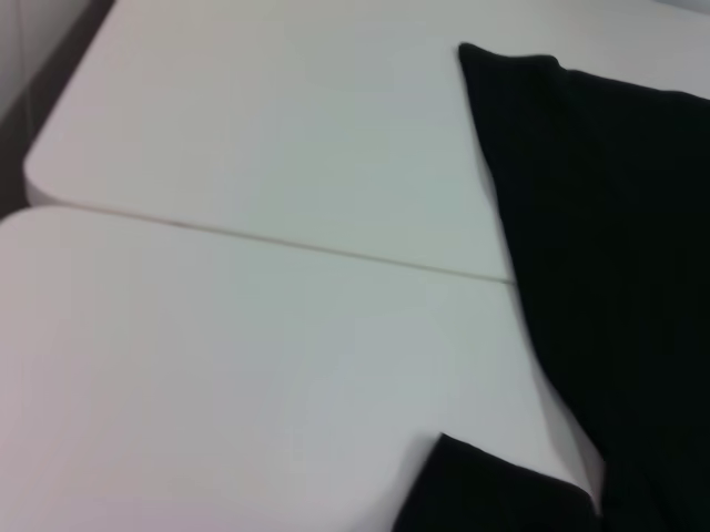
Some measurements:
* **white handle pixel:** Not in this picture
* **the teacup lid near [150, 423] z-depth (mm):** Can't see any teacup lid
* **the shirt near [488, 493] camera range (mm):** 272
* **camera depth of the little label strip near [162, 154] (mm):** Little label strip not found
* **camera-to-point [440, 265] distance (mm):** 368
